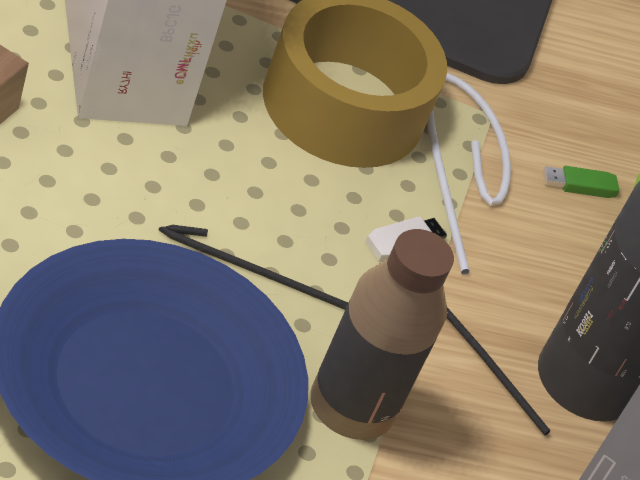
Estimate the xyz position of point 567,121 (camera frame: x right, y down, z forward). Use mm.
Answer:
(156, -75, 1240)

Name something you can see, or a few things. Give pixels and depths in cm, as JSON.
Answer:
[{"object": "bottle", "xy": [384, 338], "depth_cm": 96.7}]

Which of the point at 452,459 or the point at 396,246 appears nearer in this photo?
the point at 396,246

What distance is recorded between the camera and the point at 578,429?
1.073 meters

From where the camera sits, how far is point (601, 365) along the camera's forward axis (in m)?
1.049

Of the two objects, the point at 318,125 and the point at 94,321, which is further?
the point at 318,125

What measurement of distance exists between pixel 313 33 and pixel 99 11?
0.515 ft

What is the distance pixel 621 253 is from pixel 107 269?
268 millimetres

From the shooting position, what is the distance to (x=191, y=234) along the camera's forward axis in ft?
3.566

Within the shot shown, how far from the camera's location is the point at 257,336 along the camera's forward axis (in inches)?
40.77

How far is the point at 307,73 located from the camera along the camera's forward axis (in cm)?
112.9

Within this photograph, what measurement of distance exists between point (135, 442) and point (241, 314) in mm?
100

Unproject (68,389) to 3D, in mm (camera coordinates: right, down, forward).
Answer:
(-127, 75, 992)

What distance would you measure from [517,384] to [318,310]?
117 mm

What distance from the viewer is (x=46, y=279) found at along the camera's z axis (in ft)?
3.338

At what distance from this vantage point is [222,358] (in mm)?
1032

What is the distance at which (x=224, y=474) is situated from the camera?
0.968 m
